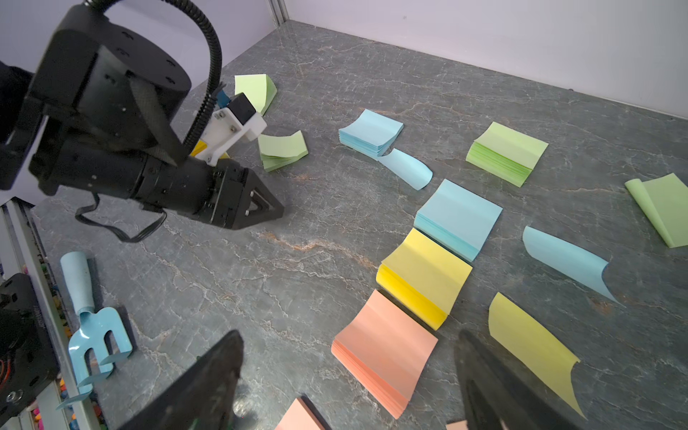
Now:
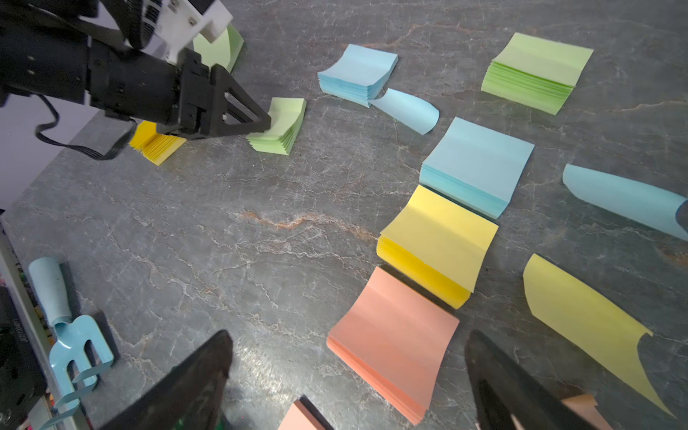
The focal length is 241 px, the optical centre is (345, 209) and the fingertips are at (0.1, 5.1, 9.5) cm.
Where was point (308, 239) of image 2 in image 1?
[319, 262]
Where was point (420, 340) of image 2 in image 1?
[406, 352]
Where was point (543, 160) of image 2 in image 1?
[509, 220]
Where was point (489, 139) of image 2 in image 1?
[469, 200]
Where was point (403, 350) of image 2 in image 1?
[392, 360]
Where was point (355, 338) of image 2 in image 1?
[355, 344]
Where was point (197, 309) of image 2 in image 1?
[215, 312]
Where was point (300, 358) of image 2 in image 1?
[304, 361]
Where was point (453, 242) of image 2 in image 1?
[437, 276]
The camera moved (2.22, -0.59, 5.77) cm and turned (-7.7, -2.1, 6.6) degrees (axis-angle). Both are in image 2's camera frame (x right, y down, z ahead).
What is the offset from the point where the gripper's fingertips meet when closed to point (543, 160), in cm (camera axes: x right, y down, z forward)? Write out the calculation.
Same point in image 1: (509, 220)
Lens distortion: small
Corrected for the turn = (509, 220) rotated by (7.7, 2.1, -6.6) degrees = (522, 167)
Shift in x = 522 − 543 = -21 px
Pixels from centre = 522 − 345 = 177 px
Depth = (focal length × move right − pixels from centre × move ahead) / shift = (241 × 2.22 − 177 × 5.77) / (-21) = (535.02 − 1021.29) / (-21) = -486.27 / (-21) = 23.2 cm
Right of the camera ≈ 19.1 cm
Down from the camera ≈ -4.3 cm
Offset = (right, down, depth) − fingertips = (19.1, -4.3, 23.2) − (0.1, 5.1, 9.5) = (19.0, -9.4, 13.7) cm
Between the fingers? no
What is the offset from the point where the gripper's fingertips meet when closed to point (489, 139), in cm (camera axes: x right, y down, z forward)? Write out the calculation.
Same point in image 1: (469, 200)
Lens distortion: small, but non-square pixels can throw off triangulation
Estimated depth ≈ 23.6 cm
Right of the camera ≈ 14.1 cm
Down from the camera ≈ -6.3 cm
Offset = (right, down, depth) − fingertips = (14.1, -6.3, 23.6) − (0.1, 5.1, 9.5) = (14.0, -11.4, 14.1) cm
Between the fingers? no
